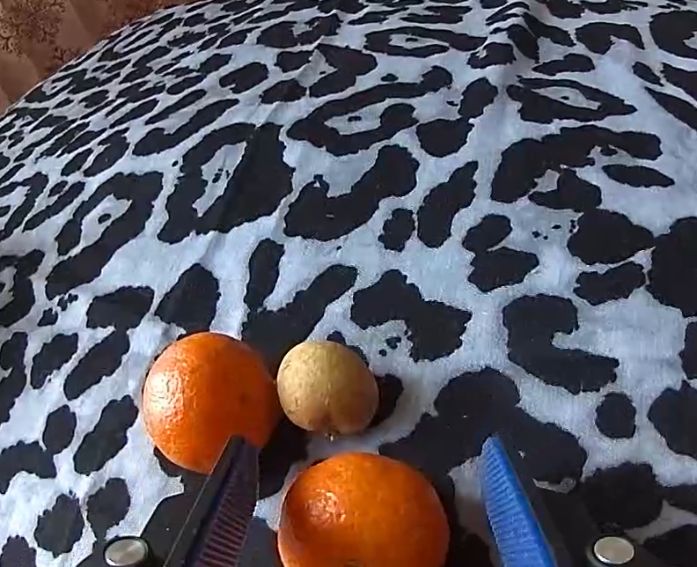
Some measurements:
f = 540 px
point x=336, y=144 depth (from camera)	9 in
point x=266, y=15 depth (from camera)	15 in
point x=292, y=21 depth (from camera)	14 in
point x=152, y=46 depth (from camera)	16 in
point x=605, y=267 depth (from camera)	6 in
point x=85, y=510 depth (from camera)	6 in
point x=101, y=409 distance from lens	7 in
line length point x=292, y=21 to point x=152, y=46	6 in
